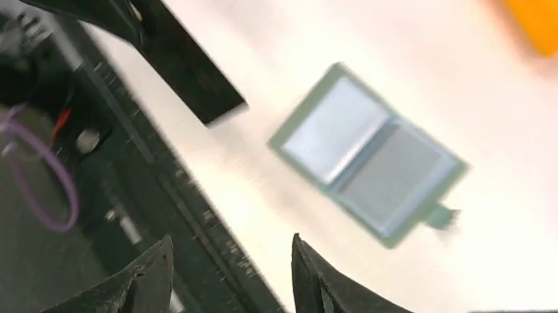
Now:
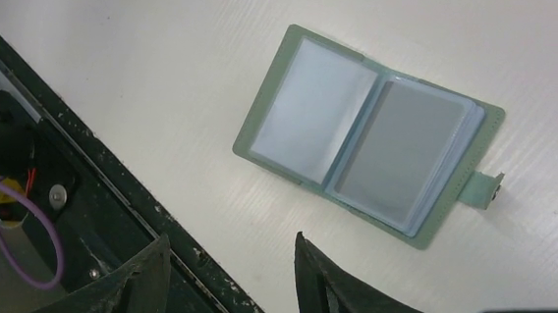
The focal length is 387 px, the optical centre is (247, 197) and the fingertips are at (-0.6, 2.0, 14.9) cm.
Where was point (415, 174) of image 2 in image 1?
[398, 194]
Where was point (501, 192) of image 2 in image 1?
[452, 221]
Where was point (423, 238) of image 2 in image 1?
[393, 241]
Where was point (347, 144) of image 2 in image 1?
[355, 161]
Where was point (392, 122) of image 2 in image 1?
[391, 154]
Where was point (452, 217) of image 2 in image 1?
[416, 230]
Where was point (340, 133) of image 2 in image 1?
[351, 152]
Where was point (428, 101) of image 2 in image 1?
[419, 146]
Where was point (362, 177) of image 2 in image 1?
[361, 187]
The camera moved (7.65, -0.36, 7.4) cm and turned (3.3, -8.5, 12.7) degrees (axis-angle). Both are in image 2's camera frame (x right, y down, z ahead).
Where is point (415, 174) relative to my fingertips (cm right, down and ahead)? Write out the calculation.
In image 1: (398, 194)
Lens distortion: small
Without the rotation = (398, 194) rotated by (-3.3, 8.5, -12.7) degrees = (466, 175)
Shift in x = 466 - 415 = 51 px
Pixels from centre = 466 - 247 = 219 px
Depth = (focal length × move right - pixels from centre × move ahead) / shift = (387 × 7.65 - 219 × 7.4) / 51 = (2960.55 - 1620.6) / 51 = 1339.95 / 51 = 26.3 cm
Right of the camera = (x - centre x) × depth / focal length = (415 - 247) × 26.3 / 387 = 11.4 cm
Down from the camera = (y - centre y) × depth / focal length = (174 - 197) × 26.3 / 387 = -1.6 cm
Offset = (right, down, depth) - fingertips = (11.4, -1.6, 26.3) - (-0.6, 2.0, 14.9) = (12.0, -3.6, 11.4) cm
Between the fingers? no
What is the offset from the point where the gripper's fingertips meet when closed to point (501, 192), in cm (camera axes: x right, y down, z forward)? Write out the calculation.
In image 1: (452, 221)
Lens distortion: small
Without the rotation = (452, 221) rotated by (-3.3, 8.5, -12.7) degrees = (535, 190)
Shift in x = 535 - 501 = 34 px
Pixels from centre = 535 - 247 = 288 px
Depth = (focal length × move right - pixels from centre × move ahead) / shift = (387 × 7.65 - 288 × 7.4) / 34 = (2960.55 - 2131.2) / 34 = 829.35 / 34 = 24.4 cm
Right of the camera ≈ 16.2 cm
Down from the camera ≈ -0.3 cm
Offset = (right, down, depth) - fingertips = (16.2, -0.3, 24.4) - (-0.6, 2.0, 14.9) = (16.8, -2.3, 9.5) cm
Between the fingers? no
